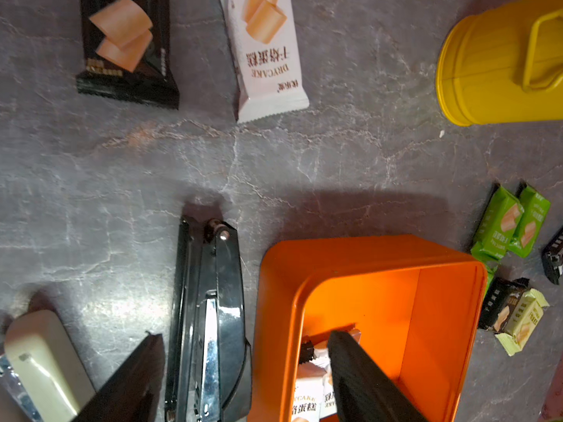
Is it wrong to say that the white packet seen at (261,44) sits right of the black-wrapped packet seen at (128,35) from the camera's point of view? no
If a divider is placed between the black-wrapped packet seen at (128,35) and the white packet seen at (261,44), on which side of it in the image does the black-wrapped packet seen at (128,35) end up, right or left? left
